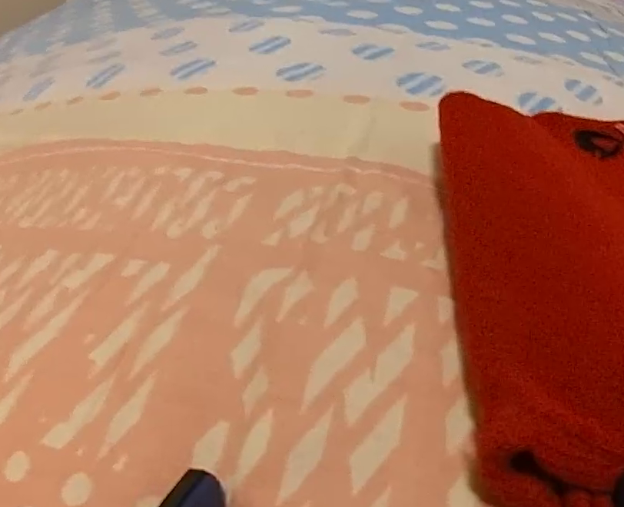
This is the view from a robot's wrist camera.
how far is it the surface at (93, 141) to the surface at (546, 99)
A: 106.2 centimetres
B: 54.2 centimetres
C: 27.6 centimetres
D: 14.1 centimetres
=> C
What's the distance from my viewpoint to the surface at (517, 215)?
A: 26.8 centimetres
B: 14.1 centimetres
=> B
Which is the far one, the surface at (592, 197) or the surface at (93, 141)?
A: the surface at (592, 197)
B: the surface at (93, 141)
=> B
Depth of the surface at (31, 246) from the viewer?
A: 18.5 centimetres
B: 12.0 centimetres
=> A
Please identify which of the surface at (456, 128) and the surface at (546, 99) is nearest the camera.
A: the surface at (456, 128)
B: the surface at (546, 99)
=> A
Find the distance between the surface at (384, 225) and the camera.
A: 8.6 centimetres
B: 17.8 centimetres
=> B
